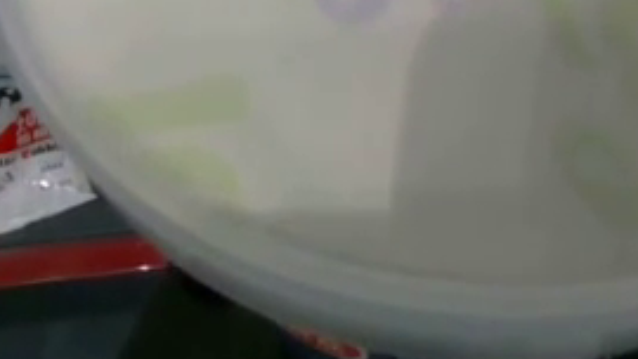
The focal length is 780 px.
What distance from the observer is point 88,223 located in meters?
0.808

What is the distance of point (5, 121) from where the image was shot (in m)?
0.824

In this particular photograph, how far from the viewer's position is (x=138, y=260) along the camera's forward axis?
2.672 ft

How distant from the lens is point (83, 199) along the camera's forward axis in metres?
0.809

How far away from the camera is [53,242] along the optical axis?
2.653ft

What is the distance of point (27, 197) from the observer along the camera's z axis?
2.659 ft

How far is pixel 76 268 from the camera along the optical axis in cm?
81.4

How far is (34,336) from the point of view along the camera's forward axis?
118.8cm
